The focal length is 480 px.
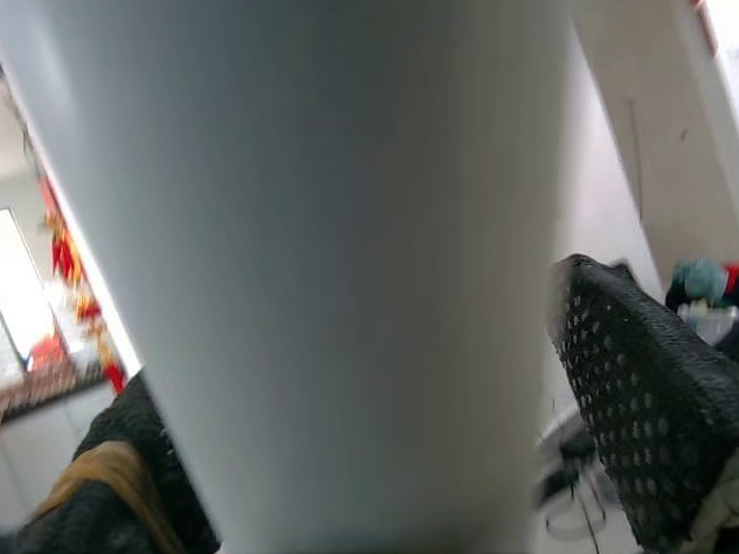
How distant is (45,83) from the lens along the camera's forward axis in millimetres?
68

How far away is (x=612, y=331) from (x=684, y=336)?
0.011 m

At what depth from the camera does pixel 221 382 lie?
0.202ft

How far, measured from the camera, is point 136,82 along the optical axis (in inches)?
2.41

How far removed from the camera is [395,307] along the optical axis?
0.191ft

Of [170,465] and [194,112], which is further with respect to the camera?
[170,465]

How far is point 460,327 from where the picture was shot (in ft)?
0.209

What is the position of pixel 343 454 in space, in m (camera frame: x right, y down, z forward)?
(-0.004, 0.025, 0.067)

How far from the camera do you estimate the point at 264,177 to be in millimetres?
51

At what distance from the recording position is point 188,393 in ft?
0.217

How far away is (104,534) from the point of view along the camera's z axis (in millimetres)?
68

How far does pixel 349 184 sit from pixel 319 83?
1.1cm

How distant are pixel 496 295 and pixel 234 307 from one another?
34 mm

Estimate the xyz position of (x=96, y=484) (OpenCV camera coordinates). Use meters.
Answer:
(-0.038, 0.029, 0.066)

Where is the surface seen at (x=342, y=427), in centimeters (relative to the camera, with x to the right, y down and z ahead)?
(-0.4, 2.1, 6.5)

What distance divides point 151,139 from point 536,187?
53 millimetres

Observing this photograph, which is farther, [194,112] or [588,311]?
[588,311]

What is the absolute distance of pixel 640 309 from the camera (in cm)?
6.7

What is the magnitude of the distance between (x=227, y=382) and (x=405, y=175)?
0.115 ft

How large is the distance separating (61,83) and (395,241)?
54 mm
